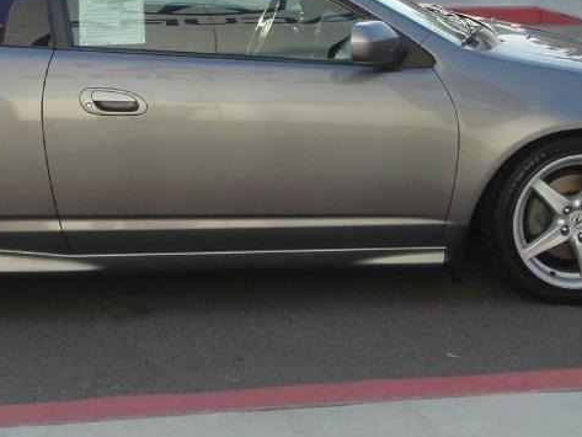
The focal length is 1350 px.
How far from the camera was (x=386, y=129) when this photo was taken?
5.13 metres

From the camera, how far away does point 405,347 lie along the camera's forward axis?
16.7 feet

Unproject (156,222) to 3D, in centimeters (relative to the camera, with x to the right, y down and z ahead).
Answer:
(-51, 1, 511)

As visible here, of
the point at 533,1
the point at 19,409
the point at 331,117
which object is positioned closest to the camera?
the point at 19,409

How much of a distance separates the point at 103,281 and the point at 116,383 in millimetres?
1091

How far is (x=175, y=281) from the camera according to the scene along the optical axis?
5723mm

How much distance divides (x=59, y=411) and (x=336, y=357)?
1129 millimetres

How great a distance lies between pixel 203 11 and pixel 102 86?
20.4 inches

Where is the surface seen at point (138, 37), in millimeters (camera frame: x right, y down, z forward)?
(-581, -691, 5097)

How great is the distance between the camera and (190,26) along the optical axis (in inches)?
203

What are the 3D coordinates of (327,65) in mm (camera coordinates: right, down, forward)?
(142, -584, 5170)

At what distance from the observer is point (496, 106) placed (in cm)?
520

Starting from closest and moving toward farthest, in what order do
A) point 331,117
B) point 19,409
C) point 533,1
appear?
1. point 19,409
2. point 331,117
3. point 533,1

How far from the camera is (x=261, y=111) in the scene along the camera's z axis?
5067 mm

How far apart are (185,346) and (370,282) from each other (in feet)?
3.43

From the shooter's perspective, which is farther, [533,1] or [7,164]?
[533,1]

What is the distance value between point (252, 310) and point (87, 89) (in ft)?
3.69

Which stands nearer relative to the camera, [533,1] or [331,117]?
[331,117]

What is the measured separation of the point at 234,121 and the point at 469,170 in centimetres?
92

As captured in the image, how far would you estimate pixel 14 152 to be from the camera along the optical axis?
494cm

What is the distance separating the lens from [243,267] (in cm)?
526

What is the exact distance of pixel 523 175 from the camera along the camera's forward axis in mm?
5288
